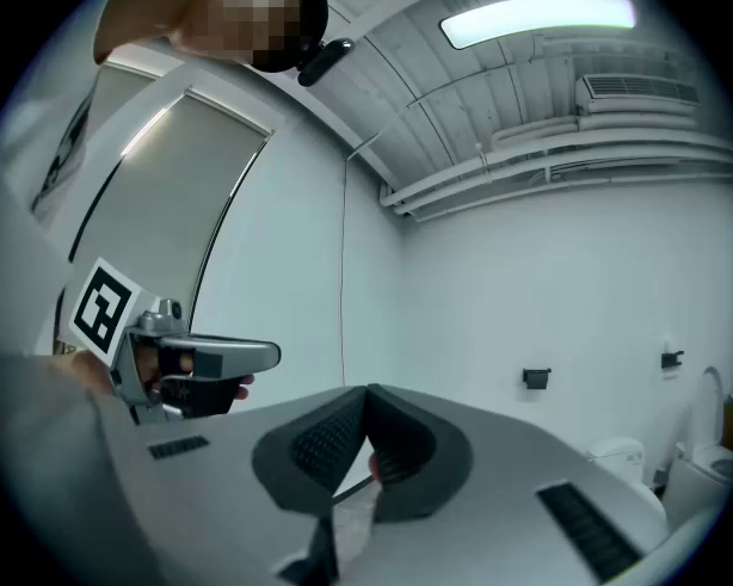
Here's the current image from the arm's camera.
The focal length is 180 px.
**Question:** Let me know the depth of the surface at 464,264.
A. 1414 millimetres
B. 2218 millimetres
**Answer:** A. 1414 millimetres

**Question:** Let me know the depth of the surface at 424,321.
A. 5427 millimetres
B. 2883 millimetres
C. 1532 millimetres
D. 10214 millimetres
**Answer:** C. 1532 millimetres

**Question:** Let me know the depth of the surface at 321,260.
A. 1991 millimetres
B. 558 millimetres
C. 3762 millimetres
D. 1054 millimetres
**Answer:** D. 1054 millimetres

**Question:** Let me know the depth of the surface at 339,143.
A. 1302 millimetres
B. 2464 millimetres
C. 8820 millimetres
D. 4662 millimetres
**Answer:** A. 1302 millimetres

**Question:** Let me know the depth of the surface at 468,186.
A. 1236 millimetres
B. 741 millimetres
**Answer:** A. 1236 millimetres

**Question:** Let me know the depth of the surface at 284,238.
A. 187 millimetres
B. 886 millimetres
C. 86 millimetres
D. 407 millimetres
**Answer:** B. 886 millimetres

